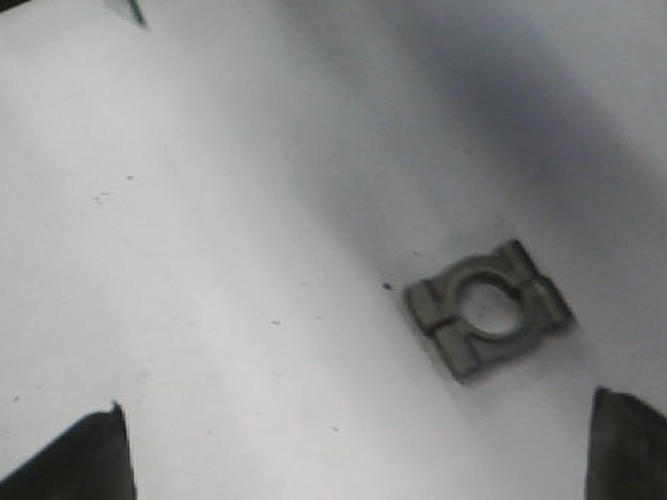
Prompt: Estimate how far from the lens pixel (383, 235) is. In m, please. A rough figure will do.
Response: 0.31 m

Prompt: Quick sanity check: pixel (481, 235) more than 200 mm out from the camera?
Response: Yes

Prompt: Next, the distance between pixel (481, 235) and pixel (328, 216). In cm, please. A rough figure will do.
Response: 6 cm

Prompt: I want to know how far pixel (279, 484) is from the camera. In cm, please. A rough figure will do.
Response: 27 cm

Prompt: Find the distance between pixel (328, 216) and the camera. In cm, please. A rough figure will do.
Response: 32 cm

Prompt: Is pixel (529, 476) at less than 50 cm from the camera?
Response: Yes

